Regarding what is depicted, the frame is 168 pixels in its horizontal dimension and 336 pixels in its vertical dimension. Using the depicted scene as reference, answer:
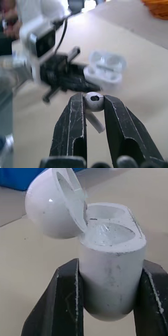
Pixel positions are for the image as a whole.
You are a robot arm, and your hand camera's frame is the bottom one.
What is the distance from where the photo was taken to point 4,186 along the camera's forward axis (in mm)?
446

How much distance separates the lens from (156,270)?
8.1cm

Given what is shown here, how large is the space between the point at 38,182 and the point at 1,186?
0.407 m

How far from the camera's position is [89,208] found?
3.67 inches

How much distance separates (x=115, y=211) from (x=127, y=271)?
2.8 cm

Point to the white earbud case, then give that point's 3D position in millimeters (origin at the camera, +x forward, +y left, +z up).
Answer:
[112, 266], at (74, -8, -4)

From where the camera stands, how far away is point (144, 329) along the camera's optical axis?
75 millimetres

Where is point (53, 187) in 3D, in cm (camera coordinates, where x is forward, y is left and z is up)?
(7.2, 0.9, 1.8)

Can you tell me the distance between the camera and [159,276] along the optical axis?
7.8 cm

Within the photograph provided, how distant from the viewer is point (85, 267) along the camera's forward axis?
7.8cm

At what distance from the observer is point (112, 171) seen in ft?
1.911

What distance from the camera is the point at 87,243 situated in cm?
7.7

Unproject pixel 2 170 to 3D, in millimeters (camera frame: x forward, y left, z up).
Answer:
(419, 132, 132)

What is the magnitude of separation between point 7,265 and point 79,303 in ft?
0.615
